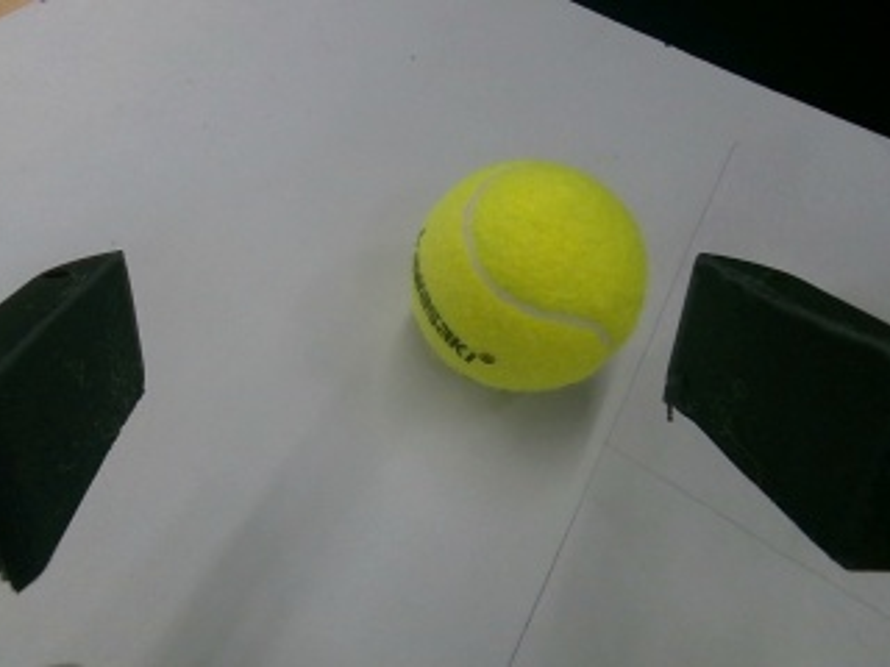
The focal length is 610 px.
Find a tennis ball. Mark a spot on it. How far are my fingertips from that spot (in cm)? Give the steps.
Where the fingertips would meet: pixel (393, 307), depth ≈ 10.8 cm
Tennis ball: pixel (529, 268), depth ≈ 14.7 cm
Ahead = object depth - fingertip depth = 14.7 - 10.8 = 3.9 cm
Right of the fingertips ≈ 3.5 cm
Down from the fingertips ≈ -1.1 cm
Straight-line distance = √(ahead² + right² + down²) = √(3.9² + 3.5² + (-1.1)²) = 5.4 cm
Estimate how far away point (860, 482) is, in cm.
6.7
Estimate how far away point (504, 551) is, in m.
0.17
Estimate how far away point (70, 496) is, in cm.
7.9
